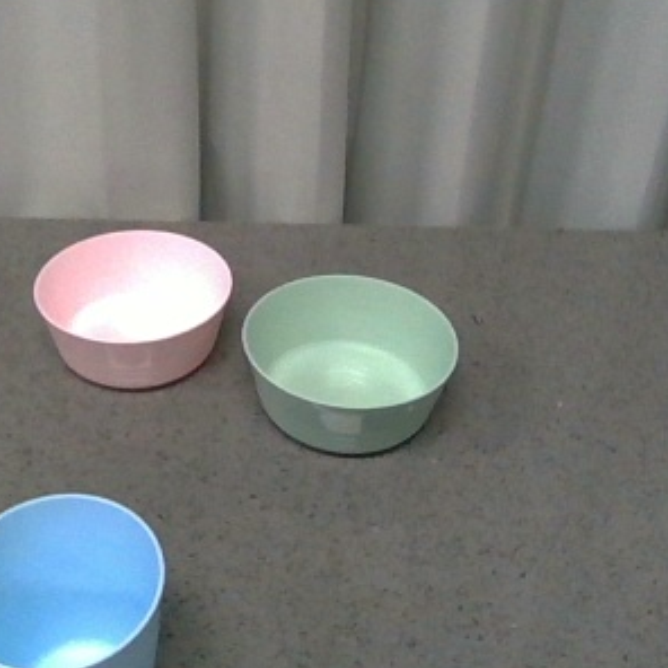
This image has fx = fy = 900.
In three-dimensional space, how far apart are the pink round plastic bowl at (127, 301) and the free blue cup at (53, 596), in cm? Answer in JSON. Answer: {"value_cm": 25.3}
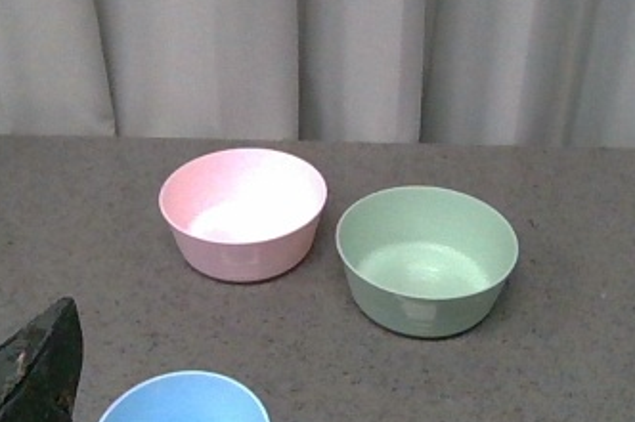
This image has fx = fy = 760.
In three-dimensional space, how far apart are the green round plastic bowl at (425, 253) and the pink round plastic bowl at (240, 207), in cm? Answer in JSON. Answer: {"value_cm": 15.1}
